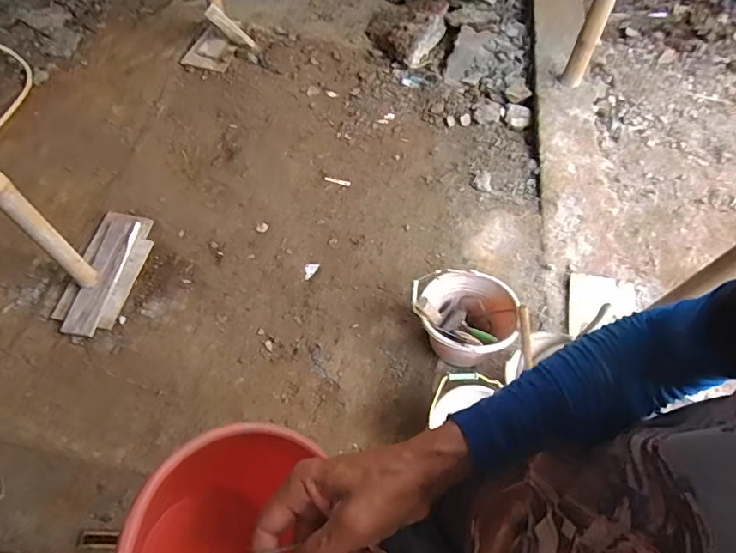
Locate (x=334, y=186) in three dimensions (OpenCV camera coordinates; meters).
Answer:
(-0.129, -0.340, 1.825)

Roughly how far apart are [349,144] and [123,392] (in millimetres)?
1197

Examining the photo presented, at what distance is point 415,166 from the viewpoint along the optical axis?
1895 millimetres

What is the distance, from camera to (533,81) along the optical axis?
81.89 inches

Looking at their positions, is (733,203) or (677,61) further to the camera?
(677,61)

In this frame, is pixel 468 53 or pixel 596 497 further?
pixel 468 53

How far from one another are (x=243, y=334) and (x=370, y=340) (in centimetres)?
40.2

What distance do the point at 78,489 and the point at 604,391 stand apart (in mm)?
1389

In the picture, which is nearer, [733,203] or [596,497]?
[596,497]

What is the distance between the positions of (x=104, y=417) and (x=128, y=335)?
24.7 cm

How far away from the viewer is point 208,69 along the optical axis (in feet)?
7.077

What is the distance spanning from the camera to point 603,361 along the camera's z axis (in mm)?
382

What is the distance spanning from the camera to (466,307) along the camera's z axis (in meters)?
1.470

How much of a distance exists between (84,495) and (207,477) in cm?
93.4

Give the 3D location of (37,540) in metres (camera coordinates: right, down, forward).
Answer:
(-0.828, 0.661, 1.205)

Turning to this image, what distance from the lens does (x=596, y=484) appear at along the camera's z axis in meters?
0.374

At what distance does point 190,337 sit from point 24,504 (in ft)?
1.906

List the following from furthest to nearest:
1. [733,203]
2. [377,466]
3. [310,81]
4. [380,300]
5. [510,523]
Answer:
[310,81] → [733,203] → [380,300] → [510,523] → [377,466]

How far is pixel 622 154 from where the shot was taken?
1.885m

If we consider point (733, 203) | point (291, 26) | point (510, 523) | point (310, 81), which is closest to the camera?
point (510, 523)

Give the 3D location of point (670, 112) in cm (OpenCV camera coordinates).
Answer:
(126.8, -68.5, 201.7)

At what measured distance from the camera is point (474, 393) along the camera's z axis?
4.014 ft

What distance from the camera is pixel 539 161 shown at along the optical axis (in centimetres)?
185.3
